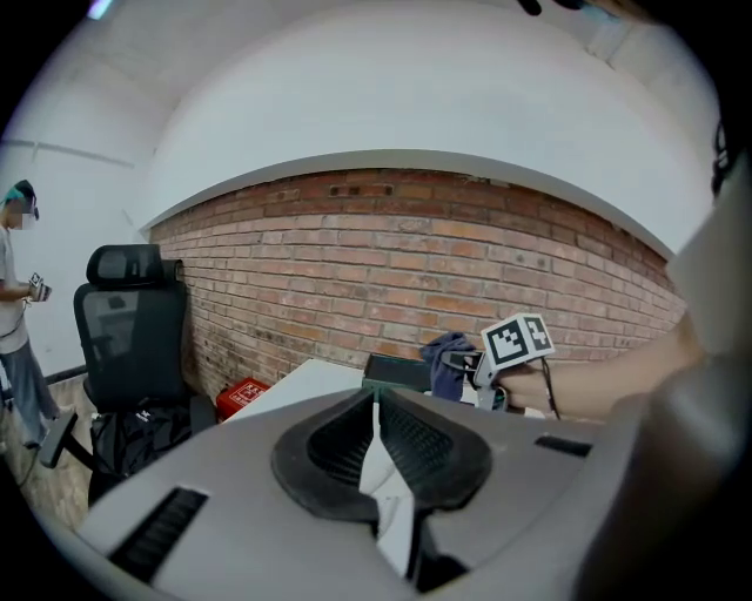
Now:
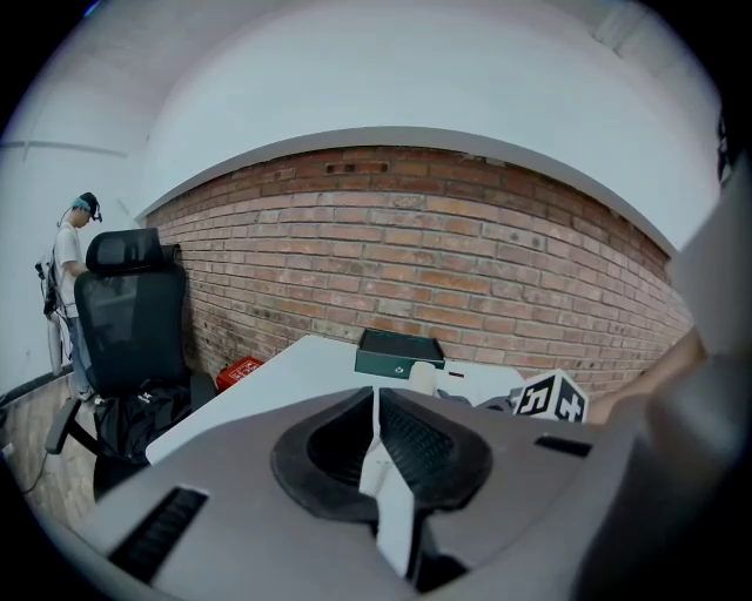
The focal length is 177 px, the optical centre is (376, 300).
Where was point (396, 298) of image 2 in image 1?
[402, 323]
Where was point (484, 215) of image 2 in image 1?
[490, 237]
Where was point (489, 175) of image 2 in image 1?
[493, 197]
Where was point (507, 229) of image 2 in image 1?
[512, 251]
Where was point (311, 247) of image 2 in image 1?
[315, 269]
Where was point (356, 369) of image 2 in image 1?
hidden
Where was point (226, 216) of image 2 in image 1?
[229, 235]
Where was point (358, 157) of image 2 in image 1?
[363, 180]
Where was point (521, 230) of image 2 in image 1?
[526, 251]
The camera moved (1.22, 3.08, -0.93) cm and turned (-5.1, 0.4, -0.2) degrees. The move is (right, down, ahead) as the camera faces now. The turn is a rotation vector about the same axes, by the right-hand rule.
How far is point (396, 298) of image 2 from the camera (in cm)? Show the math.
Match in image 1: (402, 323)
Lens distortion: small
Without the rotation = (402, 323) rotated by (5.1, -0.4, 0.2) degrees = (400, 307)
Disparity in y = 307 - 298 = 9 px, too small to triangulate
Depth ~ 58.6 cm
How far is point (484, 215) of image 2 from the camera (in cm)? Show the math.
Match in image 1: (490, 237)
Lens distortion: too large to triangulate
Depth ~ 47.9 cm
